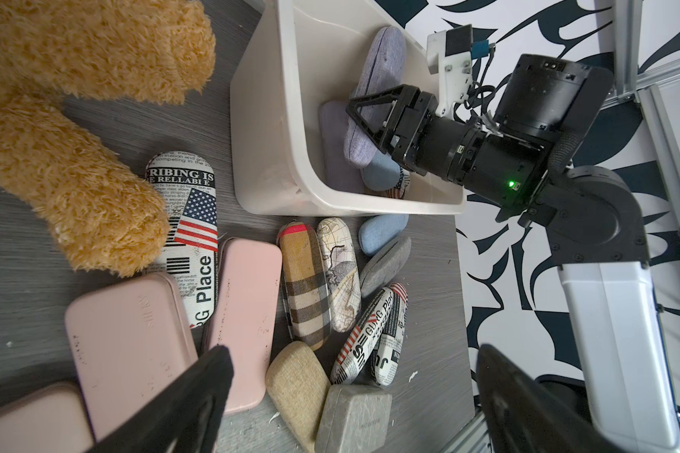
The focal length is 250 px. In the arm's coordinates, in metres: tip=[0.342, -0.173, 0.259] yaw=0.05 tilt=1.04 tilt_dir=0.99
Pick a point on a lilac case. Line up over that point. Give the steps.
Lilac case: pixel (382, 58)
Going straight down, the gripper lands at: (190, 326)
Error right in the picture ~ 0.122 m
Error up in the picture ~ 0.277 m
Picture right, in the arm's axes = (cos(yaw), sin(yaw)) = (cos(0.05), sin(0.05)) = (0.999, 0.050)
Picture up, in the arm's axes = (-sin(yaw), cos(yaw)) = (-0.050, 0.999)
Move = error right * picture right + error up * picture up = 0.122 * (0.999, 0.050) + 0.277 * (-0.050, 0.999) = (0.108, 0.283) m
Goal = tip + move = (0.342, -0.173) + (0.108, 0.283) = (0.450, 0.110) m
Distance to move = sqrt(0.108**2 + 0.283**2) = 0.303 m
Lined up already (within 0.02 m)? 0.303 >= 0.02, so no
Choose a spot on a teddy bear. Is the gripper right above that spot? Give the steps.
Teddy bear: pixel (76, 187)
Going straight down, the gripper lands at: (190, 326)
Error right in the picture ~ -0.093 m
Error up in the picture ~ 0.090 m
Picture right, in the arm's axes = (cos(yaw), sin(yaw)) = (cos(0.05), sin(0.05)) = (0.999, 0.050)
Picture up, in the arm's axes = (-sin(yaw), cos(yaw)) = (-0.050, 0.999)
Move = error right * picture right + error up * picture up = -0.093 * (0.999, 0.050) + 0.090 * (-0.050, 0.999) = (-0.097, 0.085) m
Goal = tip + move = (0.342, -0.173) + (-0.097, 0.085) = (0.245, -0.088) m
Distance to move = sqrt((-0.097)**2 + 0.085**2) = 0.129 m
Lined up (within 0.02 m)? 0.129 >= 0.02, so no
